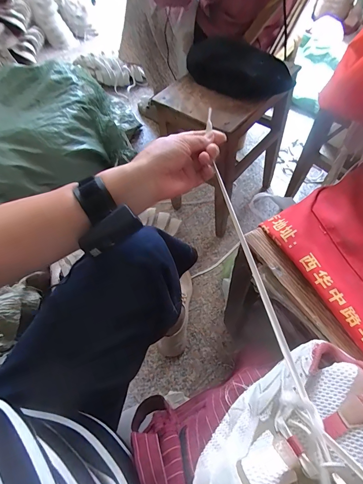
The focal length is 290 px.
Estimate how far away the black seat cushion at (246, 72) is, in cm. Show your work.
Edge pixels: (189, 49), (290, 89)
True size ≈ 25.5 cm
Size in the image = √((290 - 189)² + (89 - 49)²) = 109 px
Depth = focal length × true size / size in the image = 290 × 25.5 / 109 = 67.8 cm
